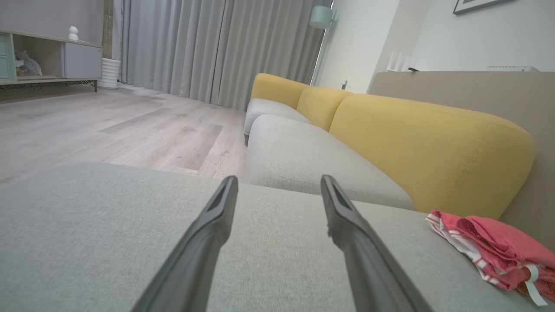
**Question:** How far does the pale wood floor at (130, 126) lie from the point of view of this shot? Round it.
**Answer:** 160 centimeters

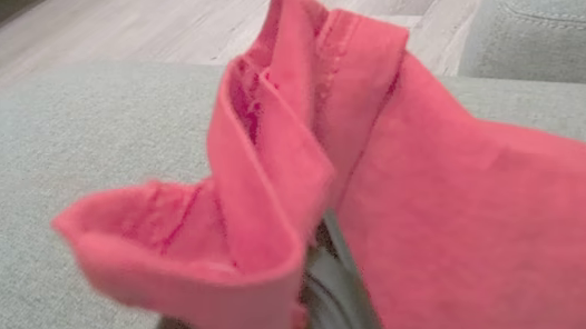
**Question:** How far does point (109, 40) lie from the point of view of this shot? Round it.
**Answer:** 150 centimeters

